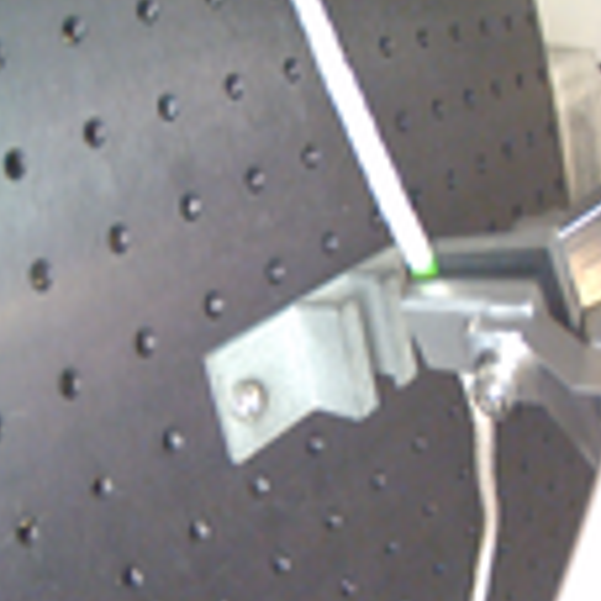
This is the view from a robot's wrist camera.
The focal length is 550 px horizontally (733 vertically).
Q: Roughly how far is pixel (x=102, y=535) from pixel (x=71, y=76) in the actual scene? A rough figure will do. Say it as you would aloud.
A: ten centimetres
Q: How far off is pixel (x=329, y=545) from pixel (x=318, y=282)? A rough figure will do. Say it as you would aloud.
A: eight centimetres
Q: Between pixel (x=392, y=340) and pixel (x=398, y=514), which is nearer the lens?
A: pixel (x=392, y=340)
